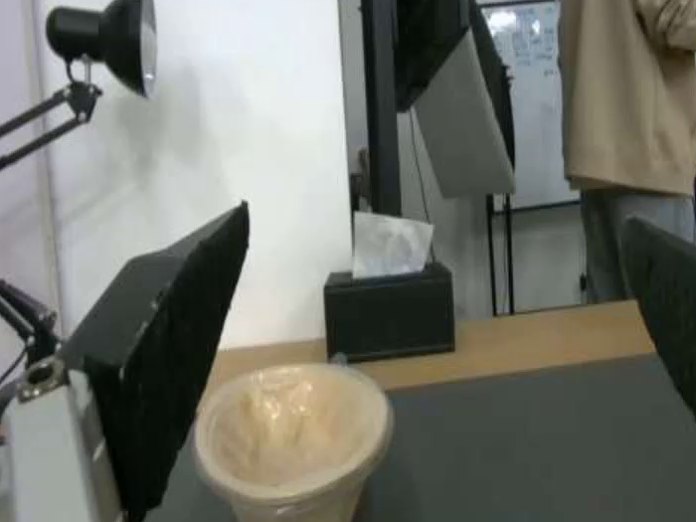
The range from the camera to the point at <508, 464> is forty-seven centimetres.
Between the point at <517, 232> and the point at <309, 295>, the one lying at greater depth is the point at <517, 232>.
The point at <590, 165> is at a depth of one hundred twenty-nine centimetres.
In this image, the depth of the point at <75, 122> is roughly seventy-two centimetres.
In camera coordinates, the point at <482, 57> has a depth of one hundred eighty centimetres.
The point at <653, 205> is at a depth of one hundred twenty-two centimetres.
